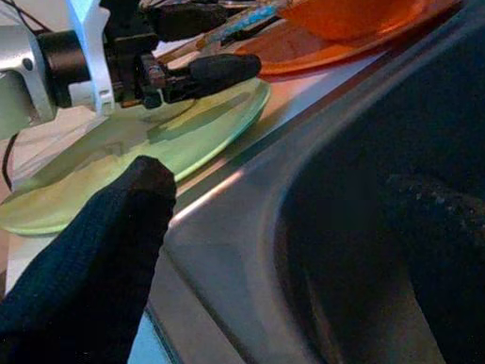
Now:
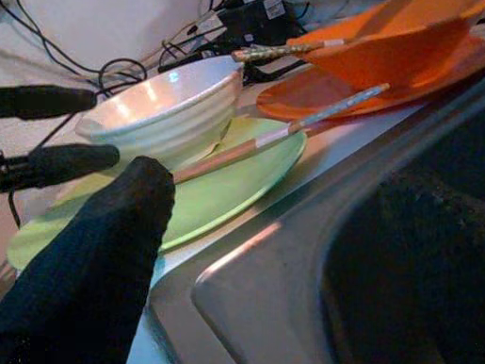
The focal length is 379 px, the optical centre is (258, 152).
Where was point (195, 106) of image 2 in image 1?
hidden
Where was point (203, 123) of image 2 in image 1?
hidden
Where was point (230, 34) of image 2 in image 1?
out of view
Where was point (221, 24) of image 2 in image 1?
out of view
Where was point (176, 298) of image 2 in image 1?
hidden
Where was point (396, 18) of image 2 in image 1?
out of view
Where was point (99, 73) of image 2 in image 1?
hidden
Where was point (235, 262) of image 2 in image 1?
[197, 211]
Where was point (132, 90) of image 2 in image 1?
hidden
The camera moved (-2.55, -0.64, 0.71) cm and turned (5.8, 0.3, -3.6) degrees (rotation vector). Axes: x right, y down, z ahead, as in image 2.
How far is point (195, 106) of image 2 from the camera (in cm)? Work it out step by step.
Same point in image 1: hidden, so can't triangulate
Estimated depth ≈ 27.6 cm
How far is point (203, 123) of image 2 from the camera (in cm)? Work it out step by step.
Same point in image 1: hidden, so can't triangulate
Estimated depth ≈ 29.4 cm
